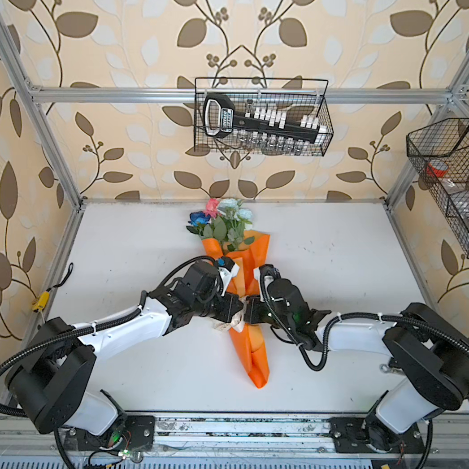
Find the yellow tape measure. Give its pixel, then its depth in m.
(42, 301), 0.991 m
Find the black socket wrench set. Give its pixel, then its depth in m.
(263, 125), 0.857 m
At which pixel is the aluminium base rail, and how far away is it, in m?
(187, 449), 0.741 m
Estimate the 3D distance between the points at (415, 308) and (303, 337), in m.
0.231
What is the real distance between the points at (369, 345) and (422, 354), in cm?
9.7
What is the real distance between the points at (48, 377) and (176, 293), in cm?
28.4
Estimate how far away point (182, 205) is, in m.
1.229
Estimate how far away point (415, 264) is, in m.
1.109
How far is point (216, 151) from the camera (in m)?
1.132
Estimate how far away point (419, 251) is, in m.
1.136
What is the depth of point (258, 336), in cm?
80.5
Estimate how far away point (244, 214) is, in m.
1.116
